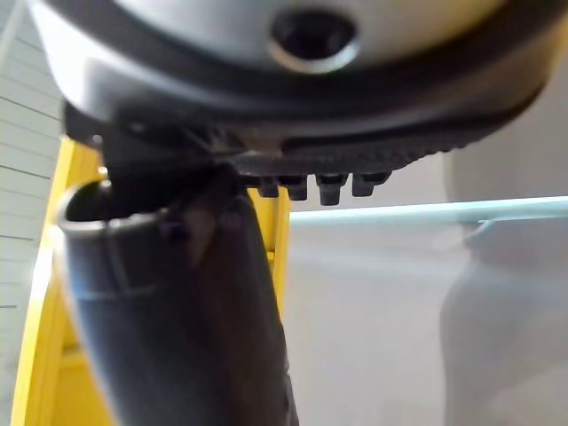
Guess how far the surface at <244, 324> is from the lens. Use inches. Answer in a sentence.
Answer:
The z-distance from the camera to the surface at <244, 324> is 2.6 inches.
Is it the case that the surface at <379, 176> is closer to the camera than the surface at <455, 157>?
Answer:
yep
Now find how far the surface at <379, 176> is from the surface at <455, 157>. Use inches. Answer in a sentence.
Answer:
The real-world distance between the surface at <455, 157> and the surface at <379, 176> is approximately 28.3 inches.
need distance the surface at <244, 324> to the surface at <319, 163>
Use inches. Answer in a sentence.
Answer:
The vector from the surface at <244, 324> to the surface at <319, 163> has a length of 1.8 inches.
